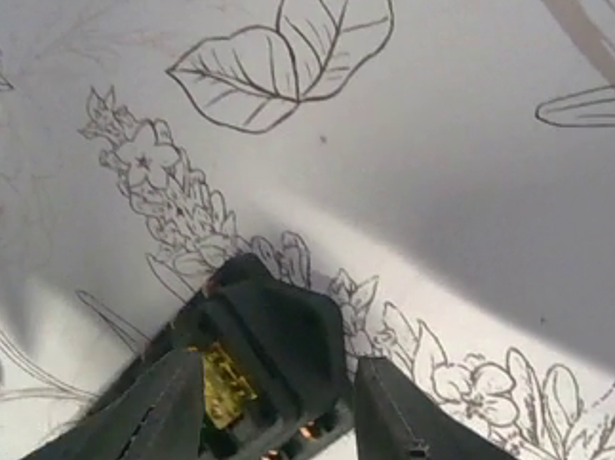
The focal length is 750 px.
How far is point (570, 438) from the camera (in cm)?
16.2
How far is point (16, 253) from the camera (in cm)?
24.5
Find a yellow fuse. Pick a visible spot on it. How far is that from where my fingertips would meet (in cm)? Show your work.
Where the fingertips would meet: at (259, 370), depth ≈ 14.9 cm
Yellow fuse: at (229, 388), depth ≈ 17.9 cm
Forward = object depth − fingertip depth = 17.9 − 14.9 = 3.0 cm
Right of the fingertips ≈ -0.8 cm
Down from the fingertips ≈ 0.8 cm
Distance = √(forward² + right² + down²) = √(3.0² + (-0.8)² + 0.8²) = 3.2 cm
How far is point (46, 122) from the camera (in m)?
0.227
